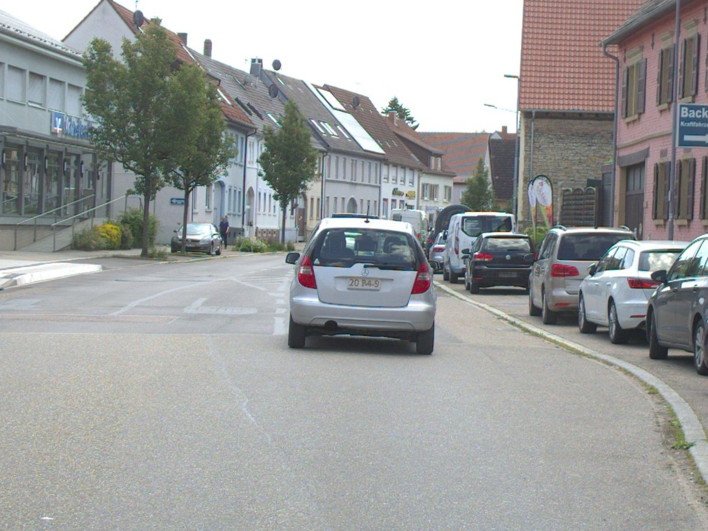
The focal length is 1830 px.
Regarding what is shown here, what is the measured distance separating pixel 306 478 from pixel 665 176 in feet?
137

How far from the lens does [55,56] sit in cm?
7327

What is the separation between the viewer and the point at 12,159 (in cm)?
6791

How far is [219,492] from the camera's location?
10365 mm

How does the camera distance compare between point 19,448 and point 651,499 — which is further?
point 19,448

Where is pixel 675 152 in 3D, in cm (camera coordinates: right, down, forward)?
(881, -307, 5024)

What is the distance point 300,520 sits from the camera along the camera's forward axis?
9557 mm

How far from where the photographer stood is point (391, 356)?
845 inches

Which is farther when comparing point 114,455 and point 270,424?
point 270,424

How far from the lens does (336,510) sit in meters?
9.84

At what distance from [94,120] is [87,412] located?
66.3m

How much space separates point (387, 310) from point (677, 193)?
3026 centimetres

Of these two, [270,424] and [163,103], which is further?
[163,103]

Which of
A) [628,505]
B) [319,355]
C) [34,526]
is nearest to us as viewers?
[34,526]

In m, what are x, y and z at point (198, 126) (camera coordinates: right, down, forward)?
(-5.88, -5.25, 69.35)

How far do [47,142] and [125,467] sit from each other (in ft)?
205

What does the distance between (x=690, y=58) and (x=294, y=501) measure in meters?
40.3

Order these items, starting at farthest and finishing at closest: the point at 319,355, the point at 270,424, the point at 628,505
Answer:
1. the point at 319,355
2. the point at 270,424
3. the point at 628,505

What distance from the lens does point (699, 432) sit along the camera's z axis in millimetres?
14536

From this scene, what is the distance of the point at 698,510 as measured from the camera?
10.4 metres

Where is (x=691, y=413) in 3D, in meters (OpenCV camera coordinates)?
(2.94, 1.28, 15.97)

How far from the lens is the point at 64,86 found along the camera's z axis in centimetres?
7491

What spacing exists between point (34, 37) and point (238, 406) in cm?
5549
